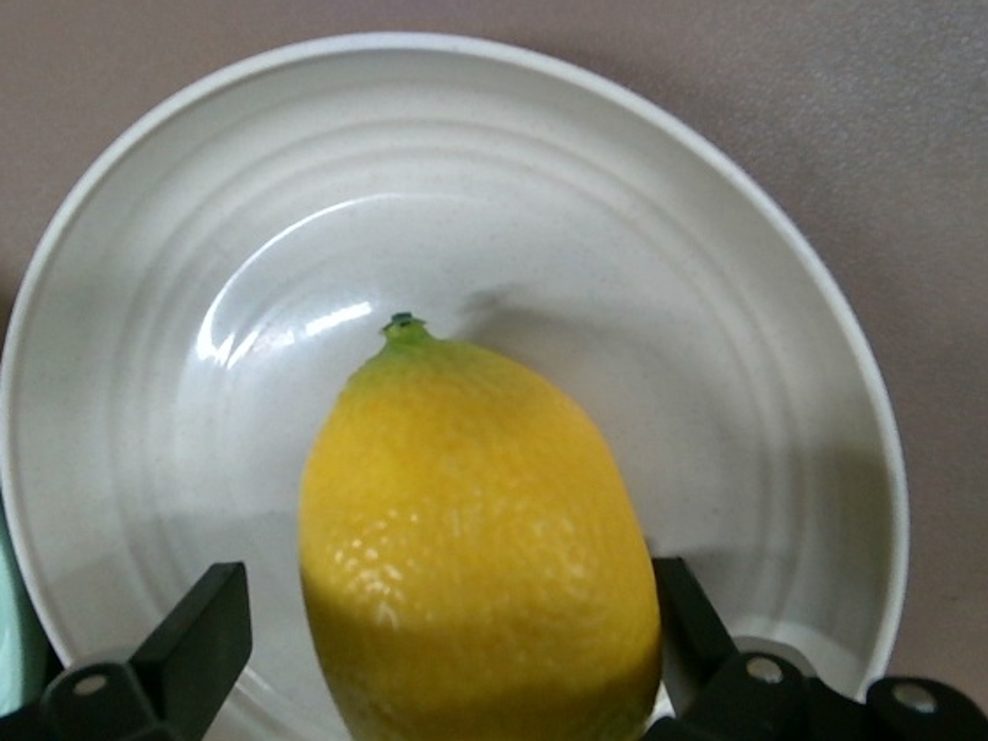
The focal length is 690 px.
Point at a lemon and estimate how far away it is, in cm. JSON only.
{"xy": [479, 568], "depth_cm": 10.0}
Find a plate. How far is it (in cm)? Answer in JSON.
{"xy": [337, 184], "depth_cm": 15.2}
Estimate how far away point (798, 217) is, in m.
0.140
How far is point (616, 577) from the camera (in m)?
0.106
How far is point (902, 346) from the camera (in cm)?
14.0
